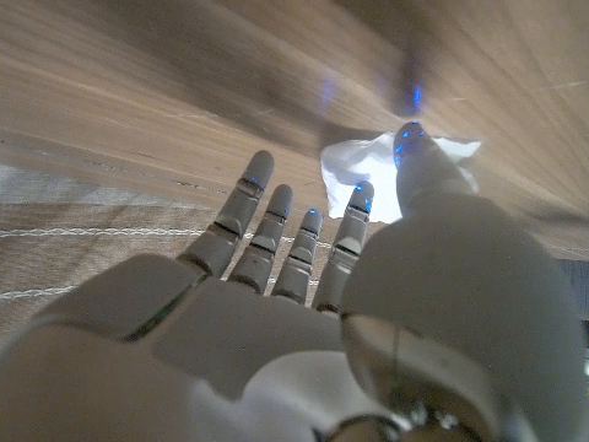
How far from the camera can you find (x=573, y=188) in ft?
0.638

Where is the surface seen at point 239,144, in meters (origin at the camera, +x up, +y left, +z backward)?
(0.054, 0.041, -0.216)

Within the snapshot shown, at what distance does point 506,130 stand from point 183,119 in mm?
190

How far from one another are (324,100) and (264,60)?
35mm

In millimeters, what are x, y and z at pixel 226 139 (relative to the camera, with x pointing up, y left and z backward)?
(56, 50, -210)

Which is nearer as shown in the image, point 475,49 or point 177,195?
point 475,49

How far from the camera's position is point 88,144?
0.284m

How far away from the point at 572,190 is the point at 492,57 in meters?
0.182

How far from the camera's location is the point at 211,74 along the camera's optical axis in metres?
0.134

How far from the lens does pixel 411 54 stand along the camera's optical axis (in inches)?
3.90

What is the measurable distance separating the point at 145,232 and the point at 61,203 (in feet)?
0.495

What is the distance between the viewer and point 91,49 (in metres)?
0.131

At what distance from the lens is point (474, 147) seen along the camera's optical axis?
0.516ft

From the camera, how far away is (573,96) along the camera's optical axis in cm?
10.4

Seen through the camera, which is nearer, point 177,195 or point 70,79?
point 70,79

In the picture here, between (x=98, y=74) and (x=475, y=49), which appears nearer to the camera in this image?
(x=475, y=49)

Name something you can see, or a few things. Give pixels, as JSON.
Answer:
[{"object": "tissue paper", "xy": [358, 172]}]

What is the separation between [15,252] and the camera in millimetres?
536
